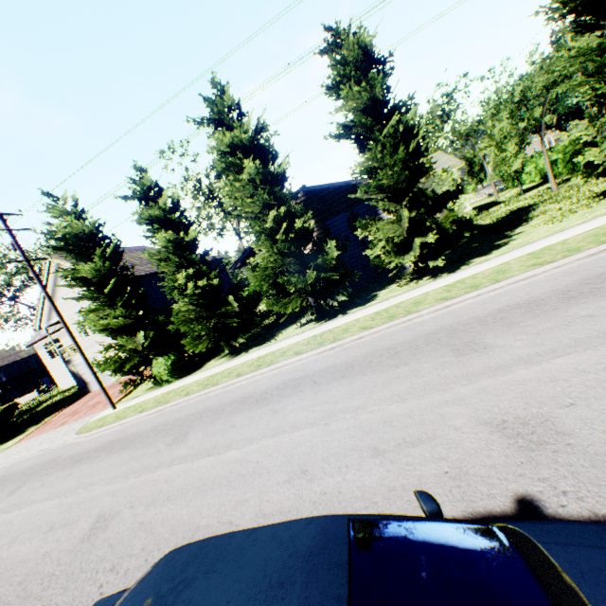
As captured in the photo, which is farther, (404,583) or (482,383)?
(482,383)

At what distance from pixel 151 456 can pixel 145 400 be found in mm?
8068

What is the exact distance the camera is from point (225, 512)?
16.1ft

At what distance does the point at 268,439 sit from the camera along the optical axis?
6469 mm

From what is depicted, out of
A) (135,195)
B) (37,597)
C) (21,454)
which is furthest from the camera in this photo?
(21,454)

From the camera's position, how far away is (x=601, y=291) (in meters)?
6.12

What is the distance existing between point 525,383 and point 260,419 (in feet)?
18.3

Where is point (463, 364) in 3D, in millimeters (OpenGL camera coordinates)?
(3110, -1183, -5871)

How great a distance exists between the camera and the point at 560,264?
27.2 ft

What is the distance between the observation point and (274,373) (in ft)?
34.7

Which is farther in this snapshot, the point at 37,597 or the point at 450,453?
the point at 37,597

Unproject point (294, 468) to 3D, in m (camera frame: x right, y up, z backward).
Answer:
(-0.15, -2.83, -5.19)

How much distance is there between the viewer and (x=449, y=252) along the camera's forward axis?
16.9 m

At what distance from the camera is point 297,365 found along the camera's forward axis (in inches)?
406

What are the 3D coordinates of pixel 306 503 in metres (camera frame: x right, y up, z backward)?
(0.05, -2.87, -4.34)

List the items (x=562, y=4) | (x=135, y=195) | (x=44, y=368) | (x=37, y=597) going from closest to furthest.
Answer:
1. (x=37, y=597)
2. (x=562, y=4)
3. (x=135, y=195)
4. (x=44, y=368)

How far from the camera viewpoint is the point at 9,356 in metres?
53.7

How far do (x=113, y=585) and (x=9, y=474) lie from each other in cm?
1436

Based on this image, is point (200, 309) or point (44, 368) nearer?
point (200, 309)

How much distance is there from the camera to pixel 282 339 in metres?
14.5

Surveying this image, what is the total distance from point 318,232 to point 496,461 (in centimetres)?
1550

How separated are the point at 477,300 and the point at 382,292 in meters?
6.54

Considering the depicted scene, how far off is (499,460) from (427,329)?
16.1 ft
